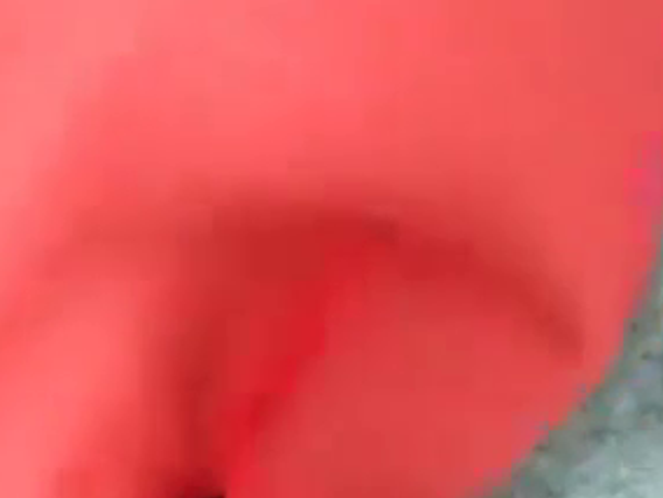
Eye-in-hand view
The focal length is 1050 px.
Operator: From the viewpoint of this shot, is point x=661, y=307 under 0.2 metres away? Yes or no?
Robot: yes
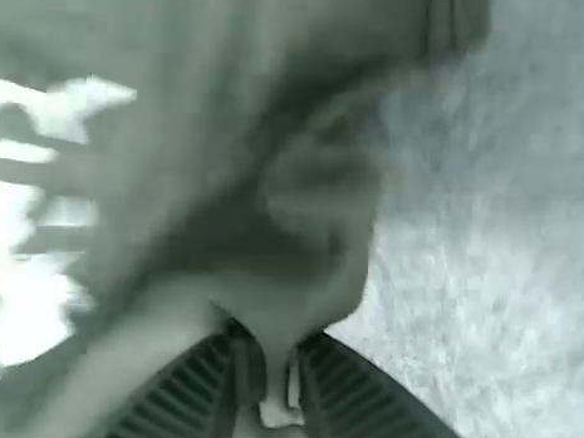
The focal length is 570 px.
Operator: From the viewpoint of this shot, is point x=383, y=176 under 0.3 metres away? Yes or no?
Robot: yes
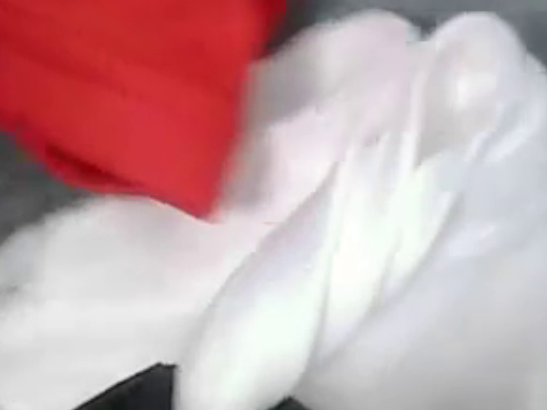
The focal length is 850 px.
Operator: From the viewpoint of this shot, is point x=93, y=66 under 0.078 metres away? Yes or no?
Robot: no
